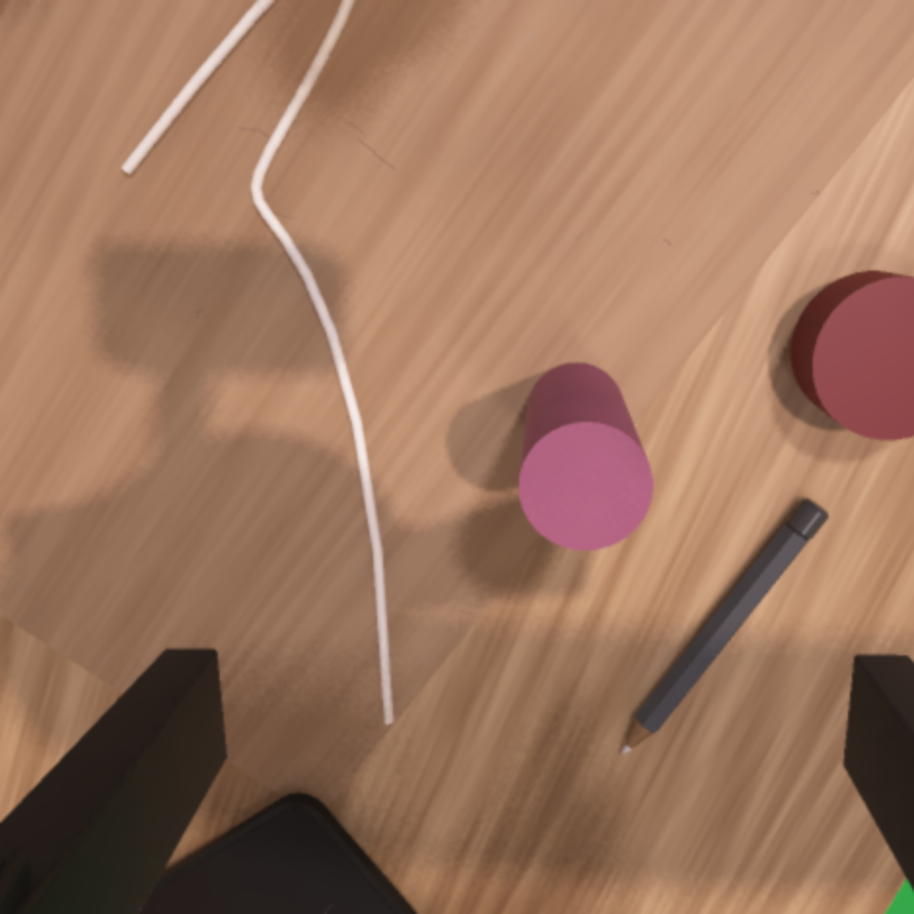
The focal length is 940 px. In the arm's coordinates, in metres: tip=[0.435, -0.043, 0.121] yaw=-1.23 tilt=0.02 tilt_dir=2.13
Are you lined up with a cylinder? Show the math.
Cylinder: at (582, 459)
Where the gripper would land: (540, 450)
Error right in the picture ≈ 0.010 m
Error up in the picture ≈ 0.018 m
Picture right, in the arm's axes = (cos(yaw), sin(yaw)) = (cos(-1.23), sin(-1.23)) = (0.334, -0.942)
Picture up, in the arm's axes = (-sin(yaw), cos(yaw)) = (0.942, 0.334)
Move = error right × picture right + error up × picture up = 0.010 × (0.334, -0.942) + 0.018 × (0.942, 0.334) = (0.020, -0.003) m
Target = tip + move = (0.435, -0.043) + (0.020, -0.003) = (0.455, -0.046) m
Length of the move = √(0.020² + (-0.003)²) = 0.02022 m
Lined up (within 0.02 m)? 0.02022 ≥ 0.02, so no
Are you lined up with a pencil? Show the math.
Pencil: at (728, 619)
Where the gripper would land: (540, 450)
Error right in the picture ≈ 0.056 m
Error up in the picture ≈ -0.049 m
Picture right, in the arm's axes = (cos(yaw), sin(yaw)) = (cos(-1.23), sin(-1.23)) = (0.334, -0.942)
Picture up, in the arm's axes = (-sin(yaw), cos(yaw)) = (0.942, 0.334)
Move = error right × picture right + error up × picture up = 0.056 × (0.334, -0.942) + (-0.049) × (0.942, 0.334) = (-0.027, -0.069) m
Target = tip + move = (0.435, -0.043) + (-0.027, -0.069) = (0.408, -0.112) m
Length of the move = √((-0.027)² + (-0.069)²) = 0.074 m
Lined up (within 0.02 m)? 0.074 ≥ 0.02, so no
